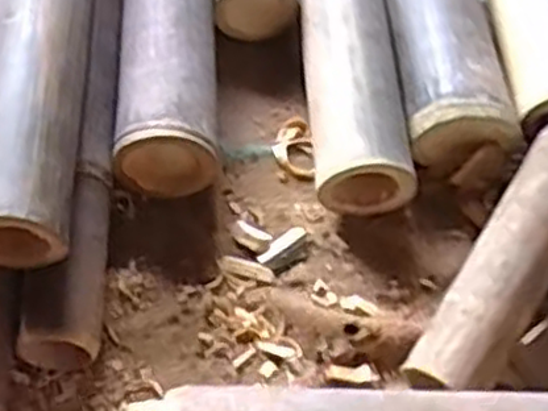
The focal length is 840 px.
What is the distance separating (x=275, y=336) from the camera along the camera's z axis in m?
0.62

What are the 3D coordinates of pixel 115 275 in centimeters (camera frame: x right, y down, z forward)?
(-11.9, 5.3, 63.2)

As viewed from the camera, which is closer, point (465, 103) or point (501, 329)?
point (501, 329)

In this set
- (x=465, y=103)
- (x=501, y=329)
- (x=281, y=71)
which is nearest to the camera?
(x=501, y=329)

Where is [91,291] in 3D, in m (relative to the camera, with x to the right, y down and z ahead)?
(-0.125, 0.059, 0.577)

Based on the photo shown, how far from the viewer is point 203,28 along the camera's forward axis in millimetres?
681

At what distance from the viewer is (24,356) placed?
576 millimetres

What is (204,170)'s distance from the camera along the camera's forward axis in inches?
25.33

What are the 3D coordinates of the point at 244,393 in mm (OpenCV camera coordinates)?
(-20, 113, 536)

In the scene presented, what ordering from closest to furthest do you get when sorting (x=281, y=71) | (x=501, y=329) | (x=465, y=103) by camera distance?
1. (x=501, y=329)
2. (x=465, y=103)
3. (x=281, y=71)

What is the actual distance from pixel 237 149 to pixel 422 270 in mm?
172

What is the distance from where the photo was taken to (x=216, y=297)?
0.63m

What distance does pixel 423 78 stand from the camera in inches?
27.04

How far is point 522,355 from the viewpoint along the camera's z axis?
0.61m

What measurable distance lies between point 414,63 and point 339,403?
29.5 centimetres

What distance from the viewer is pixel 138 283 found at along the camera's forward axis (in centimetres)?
63.6

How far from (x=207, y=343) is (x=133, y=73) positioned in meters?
0.21

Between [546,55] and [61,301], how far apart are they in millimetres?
414

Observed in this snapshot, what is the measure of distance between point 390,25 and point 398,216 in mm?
163

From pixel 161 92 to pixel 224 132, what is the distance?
0.320 feet

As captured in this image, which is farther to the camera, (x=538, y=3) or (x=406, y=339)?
(x=538, y=3)

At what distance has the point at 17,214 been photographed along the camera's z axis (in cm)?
51.6
